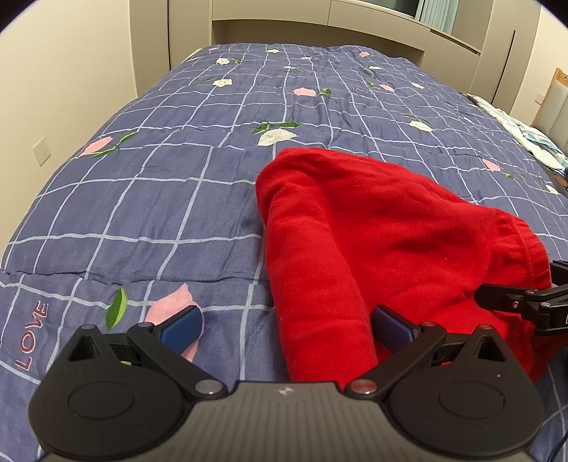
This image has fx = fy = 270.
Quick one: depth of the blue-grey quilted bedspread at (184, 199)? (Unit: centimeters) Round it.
21
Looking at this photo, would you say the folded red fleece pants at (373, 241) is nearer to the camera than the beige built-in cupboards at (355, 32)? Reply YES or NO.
YES
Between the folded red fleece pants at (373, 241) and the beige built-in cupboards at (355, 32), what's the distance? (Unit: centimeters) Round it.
179
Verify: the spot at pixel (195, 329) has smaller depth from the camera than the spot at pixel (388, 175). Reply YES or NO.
YES
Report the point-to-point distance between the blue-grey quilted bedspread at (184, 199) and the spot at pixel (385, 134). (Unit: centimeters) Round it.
30
